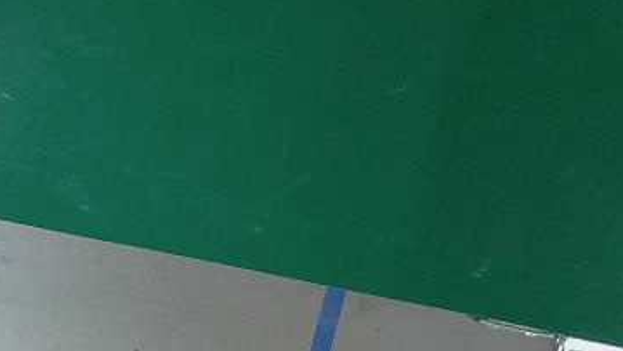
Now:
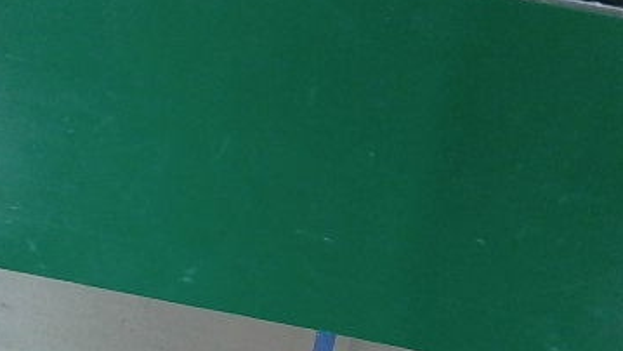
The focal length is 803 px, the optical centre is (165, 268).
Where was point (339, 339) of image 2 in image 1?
[349, 296]
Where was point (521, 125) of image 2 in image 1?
[545, 73]
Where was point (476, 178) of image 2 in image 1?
[496, 127]
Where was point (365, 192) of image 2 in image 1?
[381, 141]
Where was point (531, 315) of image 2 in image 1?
[550, 271]
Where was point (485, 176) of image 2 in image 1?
[505, 126]
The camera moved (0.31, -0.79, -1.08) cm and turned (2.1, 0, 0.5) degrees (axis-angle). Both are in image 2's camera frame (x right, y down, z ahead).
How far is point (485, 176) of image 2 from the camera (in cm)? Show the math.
Match in image 1: (505, 126)
Lens distortion: small
With the camera's turn undone = (505, 126) rotated by (-2.1, 0, -0.5) degrees = (502, 153)
Parallax in y = 153 - 176 = -23 px
Pixels from centre = 153 - 268 = -115 px
Depth = (focal length · move down - pixels from centre · move ahead) / parallax = (803 · (-0.79) - (-115) · (-1.08)) / (-23) = (-634.37 - 124.2) / (-23) = -758.57 / (-23) = 33.0 cm
